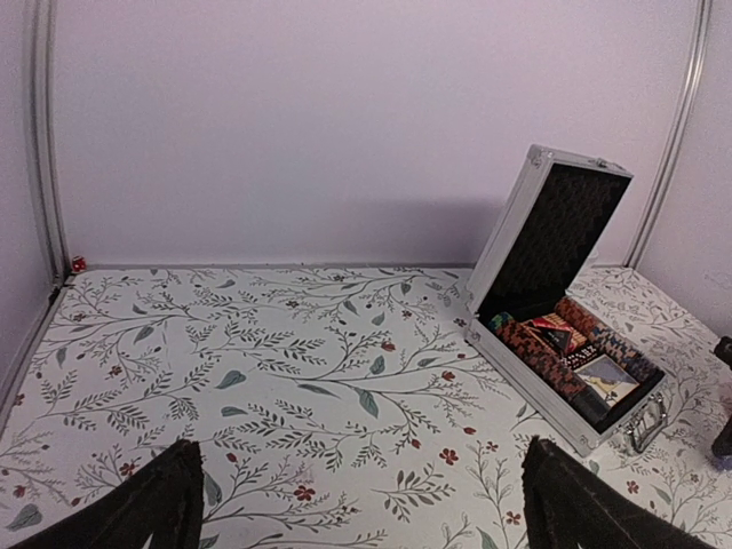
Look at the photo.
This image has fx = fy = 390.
Judging by eye, pixel [502, 459] is 307 millimeters from the camera.
The distance from the camera to pixel [471, 453] comes out to 310 millimeters.
The depth of pixel [273, 136] minus the depth of pixel [588, 460] comes out to 172 millimeters.
From where the picture was taken, pixel [639, 523] is about 49 millimeters away.
Between pixel [146, 209] and pixel [448, 216], the one closer to the camera is pixel [146, 209].
The direct distance between pixel [639, 523] and pixel [471, 453] works out to 290 millimeters.
The vector from pixel [588, 460] to pixel [502, 459] has a length of 98 millimeters.
